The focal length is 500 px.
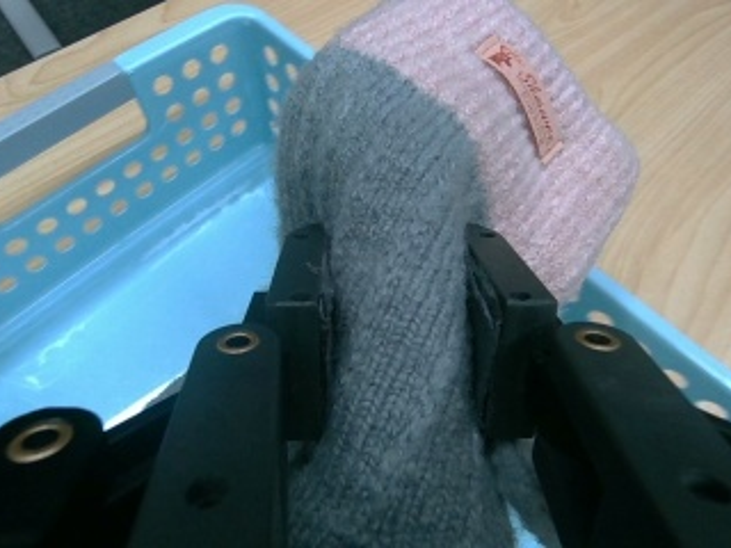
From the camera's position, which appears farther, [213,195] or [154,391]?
[213,195]

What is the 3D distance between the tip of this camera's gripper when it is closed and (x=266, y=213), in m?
0.178

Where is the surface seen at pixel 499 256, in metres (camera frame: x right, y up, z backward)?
(0.026, 0.003, -0.095)

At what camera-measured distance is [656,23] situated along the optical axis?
370 millimetres

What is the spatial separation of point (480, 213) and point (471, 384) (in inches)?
1.70

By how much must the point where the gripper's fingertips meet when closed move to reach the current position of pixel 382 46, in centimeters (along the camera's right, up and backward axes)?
(0.1, 5.0, -1.0)

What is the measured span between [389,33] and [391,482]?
0.102 m

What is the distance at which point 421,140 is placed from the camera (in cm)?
10.3

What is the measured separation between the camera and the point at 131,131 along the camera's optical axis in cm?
29.1

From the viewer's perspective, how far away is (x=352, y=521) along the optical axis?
0.279 ft

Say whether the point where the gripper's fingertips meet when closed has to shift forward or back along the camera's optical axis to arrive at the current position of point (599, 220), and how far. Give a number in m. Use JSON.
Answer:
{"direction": "forward", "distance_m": 0.036}

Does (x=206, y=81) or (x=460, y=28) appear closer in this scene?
(x=460, y=28)

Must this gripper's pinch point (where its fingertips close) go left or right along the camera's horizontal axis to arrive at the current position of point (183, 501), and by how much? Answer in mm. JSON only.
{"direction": "left", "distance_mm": 22}

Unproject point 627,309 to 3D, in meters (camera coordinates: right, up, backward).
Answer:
(0.088, -0.012, -0.167)

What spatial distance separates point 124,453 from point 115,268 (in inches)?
8.20

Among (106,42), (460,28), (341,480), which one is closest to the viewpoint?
(341,480)

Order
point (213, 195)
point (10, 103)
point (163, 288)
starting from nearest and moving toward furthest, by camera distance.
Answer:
point (163, 288), point (213, 195), point (10, 103)

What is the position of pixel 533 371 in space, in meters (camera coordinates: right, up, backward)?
(0.028, -0.016, -0.082)

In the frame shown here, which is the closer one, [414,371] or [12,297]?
[414,371]

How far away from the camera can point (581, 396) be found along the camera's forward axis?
66 millimetres

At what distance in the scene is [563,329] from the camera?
79 mm

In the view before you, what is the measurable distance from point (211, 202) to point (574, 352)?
23.7 cm

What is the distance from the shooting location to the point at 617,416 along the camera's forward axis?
61 mm

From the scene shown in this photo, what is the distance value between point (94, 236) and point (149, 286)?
35 mm

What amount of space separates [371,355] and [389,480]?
2.2 cm

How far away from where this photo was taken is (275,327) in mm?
81

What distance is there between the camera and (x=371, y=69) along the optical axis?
0.114 m
